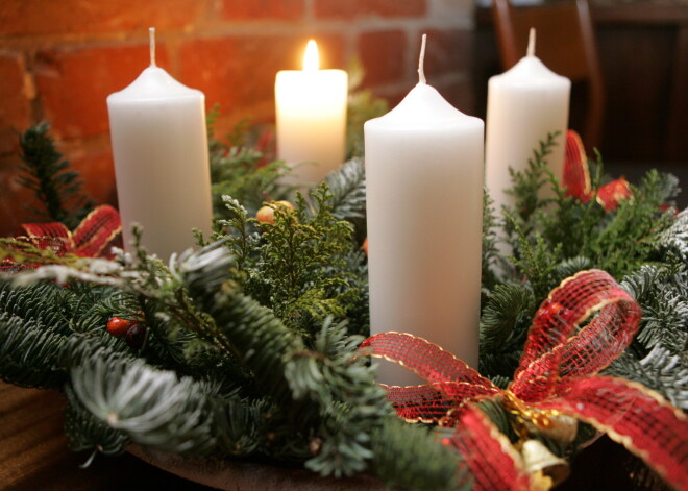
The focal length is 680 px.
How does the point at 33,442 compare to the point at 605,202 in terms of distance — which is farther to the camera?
the point at 605,202

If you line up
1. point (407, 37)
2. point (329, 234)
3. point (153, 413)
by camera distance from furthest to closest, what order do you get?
1. point (407, 37)
2. point (329, 234)
3. point (153, 413)

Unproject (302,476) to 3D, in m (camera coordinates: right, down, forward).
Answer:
(-0.02, 0.13, 0.38)

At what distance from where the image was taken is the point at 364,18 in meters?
1.41

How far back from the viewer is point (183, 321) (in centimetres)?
39

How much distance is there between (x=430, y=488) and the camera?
31 cm

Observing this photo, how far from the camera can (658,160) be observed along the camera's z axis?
7.05 feet

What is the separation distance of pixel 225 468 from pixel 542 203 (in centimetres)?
40

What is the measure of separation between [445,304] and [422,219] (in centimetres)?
6

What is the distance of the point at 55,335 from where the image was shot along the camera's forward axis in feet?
1.45

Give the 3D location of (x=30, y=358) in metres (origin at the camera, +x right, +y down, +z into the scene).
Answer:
(-0.19, 0.07, 0.42)

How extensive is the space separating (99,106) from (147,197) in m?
0.33

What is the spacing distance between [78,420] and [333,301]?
18cm

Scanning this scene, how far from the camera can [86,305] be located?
513 mm

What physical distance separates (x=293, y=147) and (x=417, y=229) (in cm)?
33

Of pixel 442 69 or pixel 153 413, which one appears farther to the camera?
pixel 442 69

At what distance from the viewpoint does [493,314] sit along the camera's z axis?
509 millimetres

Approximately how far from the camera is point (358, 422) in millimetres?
355

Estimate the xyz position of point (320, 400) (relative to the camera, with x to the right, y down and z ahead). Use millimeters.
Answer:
(-12, 83, 361)

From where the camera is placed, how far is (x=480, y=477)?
35cm

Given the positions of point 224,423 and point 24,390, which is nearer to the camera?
point 224,423

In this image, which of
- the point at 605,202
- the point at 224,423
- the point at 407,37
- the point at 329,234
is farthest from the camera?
the point at 407,37

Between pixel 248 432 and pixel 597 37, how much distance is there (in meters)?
2.00
